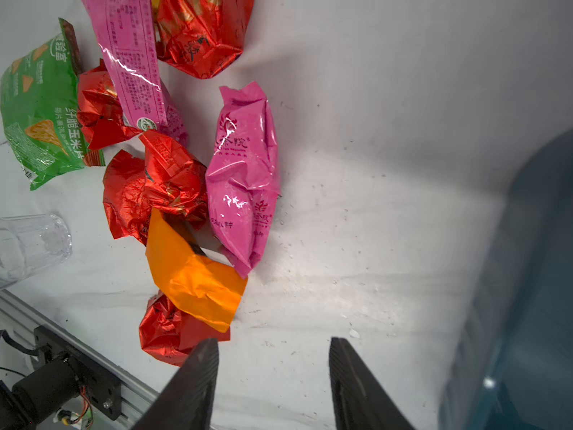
To get the tool pointing straight at the green snack bag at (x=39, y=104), which way do I go and by how much?
Answer:
Left by 0.234 m; up by 0.071 m
how far forward must the claw go to be level with the green snack bag
Answer:
0.192 m
